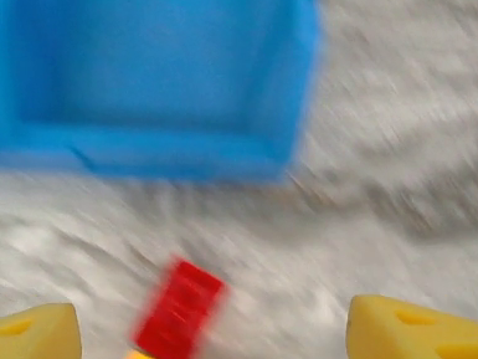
Query: Any idea how wide the small red block located at 169,333 is (millimeters)?
Result: 28mm
Query: how big is the small red block located at 169,333 lengthwise
Measure in millimeters.
Result: 47mm
Query: I need the actual distance from the small red block located at 169,333 to the bright blue three-compartment plastic tray located at 94,6, not the on-screen one. Measure in millimeters.
Result: 224mm
Query: Compare the bright blue three-compartment plastic tray located at 94,6 with the small red block located at 169,333: which one is closer to the camera?
Result: the small red block
